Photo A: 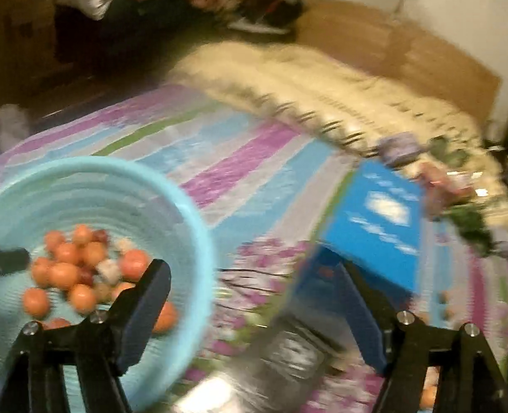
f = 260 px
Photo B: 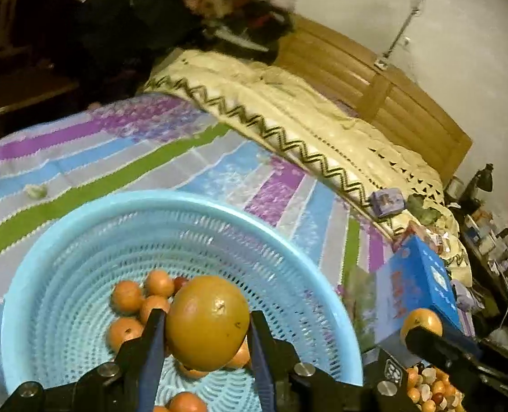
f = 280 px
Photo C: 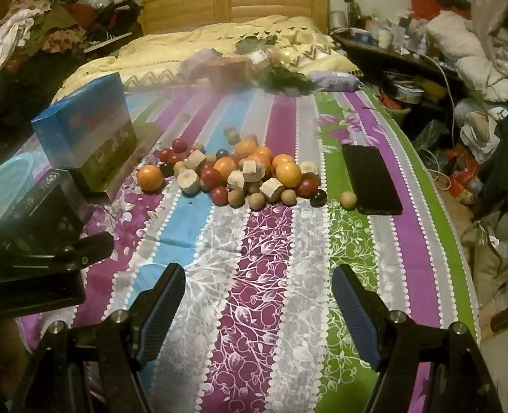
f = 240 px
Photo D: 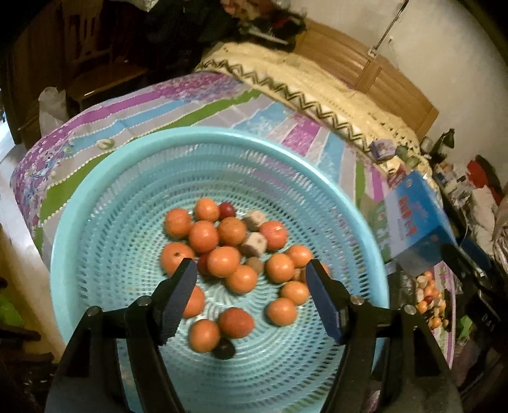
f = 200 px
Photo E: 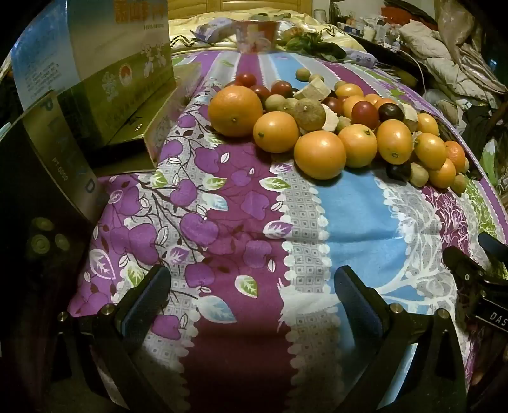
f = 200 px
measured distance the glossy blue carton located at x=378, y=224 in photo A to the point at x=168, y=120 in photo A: 0.597 metres
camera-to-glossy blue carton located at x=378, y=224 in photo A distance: 0.194 metres
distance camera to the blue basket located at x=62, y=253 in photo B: 0.209 metres
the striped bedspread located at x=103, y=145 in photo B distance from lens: 0.506 metres
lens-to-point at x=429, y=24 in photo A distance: 1.011 metres
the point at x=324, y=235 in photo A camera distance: 0.173 metres
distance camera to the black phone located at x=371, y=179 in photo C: 0.353 metres
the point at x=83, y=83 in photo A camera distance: 0.988 metres
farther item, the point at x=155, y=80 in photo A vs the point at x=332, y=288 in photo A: the point at x=155, y=80 in photo A
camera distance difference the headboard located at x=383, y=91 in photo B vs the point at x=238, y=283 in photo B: 1.190 metres
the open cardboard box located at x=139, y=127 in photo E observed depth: 0.114 metres
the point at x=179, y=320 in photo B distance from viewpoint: 0.094 metres
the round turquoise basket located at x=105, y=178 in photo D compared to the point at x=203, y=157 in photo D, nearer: the round turquoise basket located at x=105, y=178 in photo D
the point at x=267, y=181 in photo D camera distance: 0.296 metres
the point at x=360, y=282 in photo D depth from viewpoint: 0.214 metres
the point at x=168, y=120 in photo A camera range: 0.629 metres
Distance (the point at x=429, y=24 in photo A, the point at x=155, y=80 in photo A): 1.685 metres
